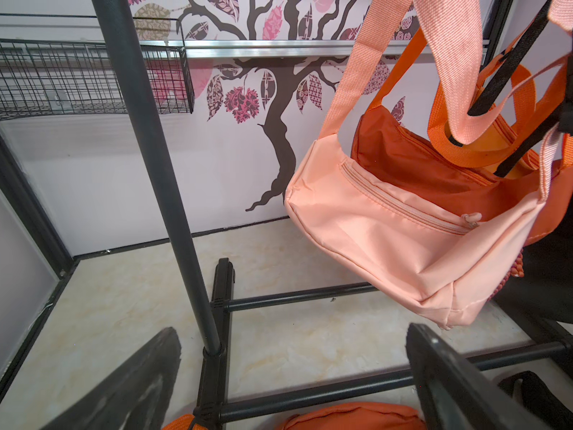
For the fingers to line up with the rack post, the hand should shift 12.0 centimetres left.
The lateral offset of the strap near (x=369, y=41) from the gripper fingertips is 8.6 centimetres right.
The gripper's remaining advance to be level with the rack post is 13.9 centimetres.
